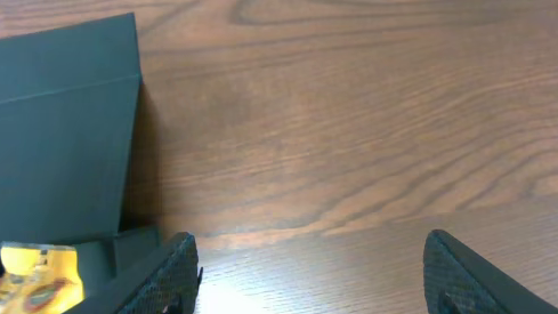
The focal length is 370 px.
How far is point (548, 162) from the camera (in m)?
0.39
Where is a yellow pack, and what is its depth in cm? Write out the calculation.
Location: (41, 287)
Edges: (0, 287), (82, 287)
Span in pixels = 82 - 0 = 82 px
True span: about 7.0 cm
Depth = focal length * true span / span in pixels = 370 * 7.0 / 82 = 31.6 cm
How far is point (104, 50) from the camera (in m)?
0.43
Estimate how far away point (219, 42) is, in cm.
42.3
